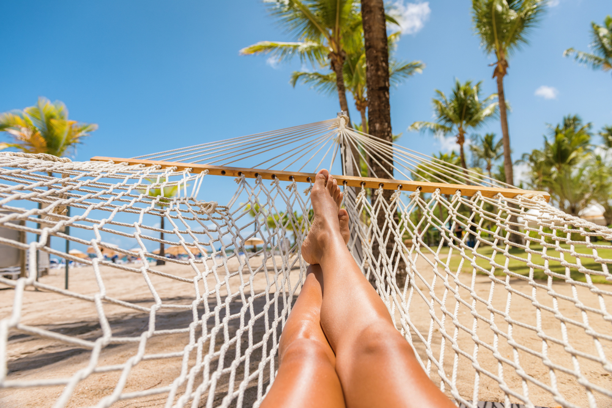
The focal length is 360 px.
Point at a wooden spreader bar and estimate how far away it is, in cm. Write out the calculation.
Location: (339, 178)
Edge pixels: (93, 159), (549, 196)
Apparent size = √((549 - 93)² + (196 - 159)²) = 457 px
Physical size ≈ 132.0 cm
Distance from the camera = focal length × physical size / apparent size = 360 × 132.0 / 457 = 104.0 cm
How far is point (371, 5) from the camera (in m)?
1.520
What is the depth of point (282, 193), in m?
1.035
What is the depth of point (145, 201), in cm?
86.5
